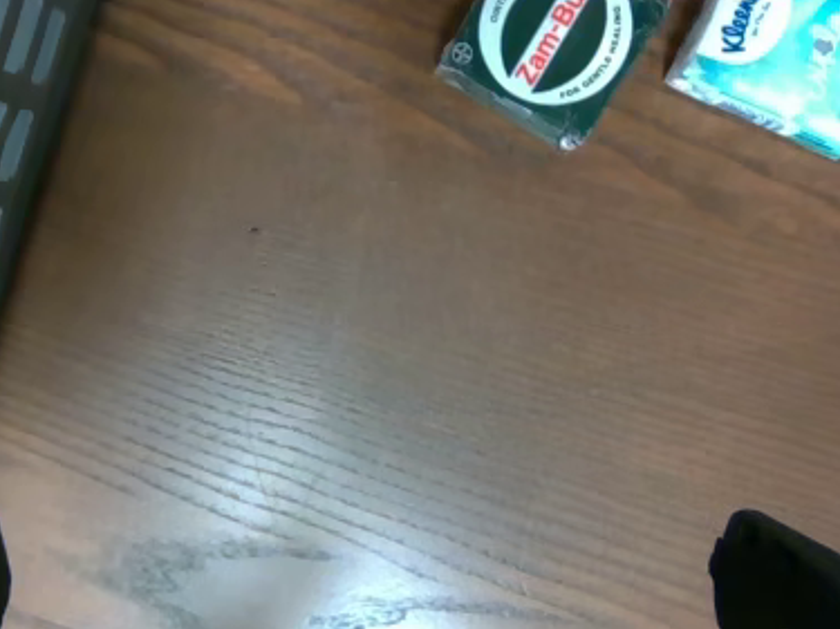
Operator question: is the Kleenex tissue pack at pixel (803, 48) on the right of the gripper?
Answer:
Yep
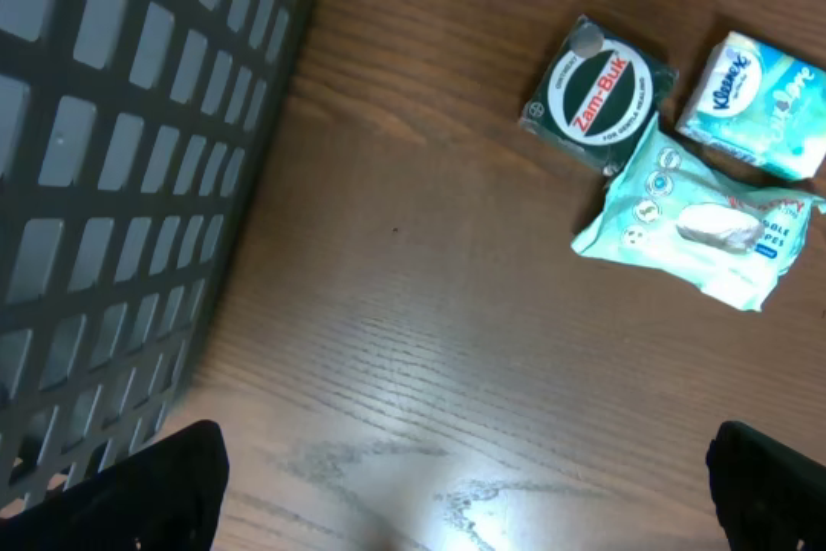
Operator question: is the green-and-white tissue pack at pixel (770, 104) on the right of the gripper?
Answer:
Yep
